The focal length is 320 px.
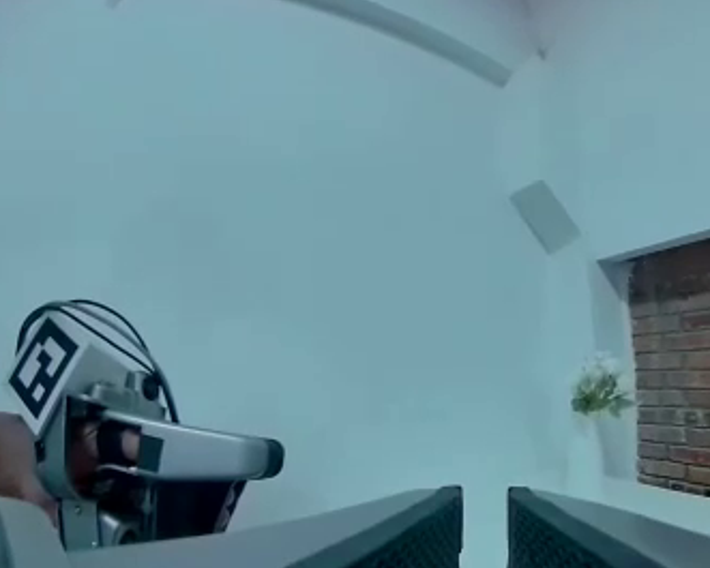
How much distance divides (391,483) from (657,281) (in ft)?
2.95

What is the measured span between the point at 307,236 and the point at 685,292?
0.96 m

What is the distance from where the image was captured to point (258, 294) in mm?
663

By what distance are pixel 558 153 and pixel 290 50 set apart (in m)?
0.77

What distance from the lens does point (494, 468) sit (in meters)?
0.69

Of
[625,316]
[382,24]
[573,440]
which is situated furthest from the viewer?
[382,24]

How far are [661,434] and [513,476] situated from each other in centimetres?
45.9

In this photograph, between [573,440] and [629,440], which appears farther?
[629,440]

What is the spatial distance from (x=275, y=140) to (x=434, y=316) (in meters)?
0.53

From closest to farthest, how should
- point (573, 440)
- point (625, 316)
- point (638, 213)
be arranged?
point (573, 440) → point (638, 213) → point (625, 316)

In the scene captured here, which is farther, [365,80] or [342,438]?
[365,80]

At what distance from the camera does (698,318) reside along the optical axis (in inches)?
20.07

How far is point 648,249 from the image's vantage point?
0.60 metres

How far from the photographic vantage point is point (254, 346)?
2.107 feet

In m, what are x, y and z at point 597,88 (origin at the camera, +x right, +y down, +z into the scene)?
(0.690, -0.655, 0.749)

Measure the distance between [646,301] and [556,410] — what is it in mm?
435

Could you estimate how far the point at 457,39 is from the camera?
86.6 centimetres

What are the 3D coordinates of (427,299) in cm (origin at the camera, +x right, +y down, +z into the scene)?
(16.6, 3.4, 75.0)

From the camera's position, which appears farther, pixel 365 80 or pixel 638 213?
pixel 365 80

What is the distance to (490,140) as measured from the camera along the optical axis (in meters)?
0.90

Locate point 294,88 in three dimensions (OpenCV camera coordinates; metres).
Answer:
(-0.164, -0.450, 0.753)

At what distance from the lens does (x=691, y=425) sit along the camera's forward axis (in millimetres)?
479

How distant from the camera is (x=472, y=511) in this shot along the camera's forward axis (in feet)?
2.14
